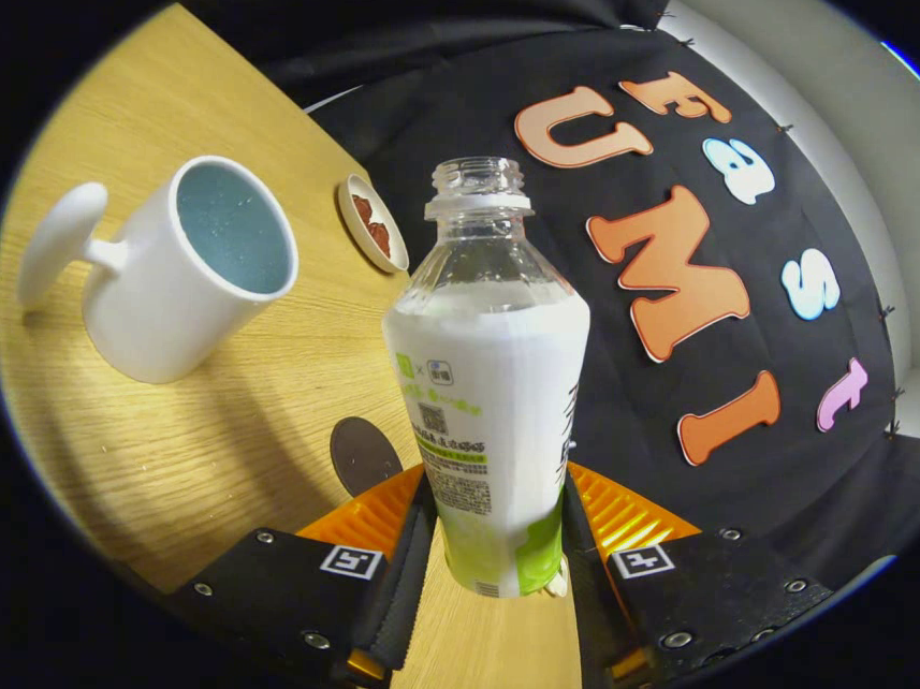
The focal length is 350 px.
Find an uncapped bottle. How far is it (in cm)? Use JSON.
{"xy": [488, 382], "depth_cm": 8.1}
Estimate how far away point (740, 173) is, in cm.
69.9
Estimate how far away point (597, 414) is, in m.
0.624
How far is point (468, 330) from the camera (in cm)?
7.8
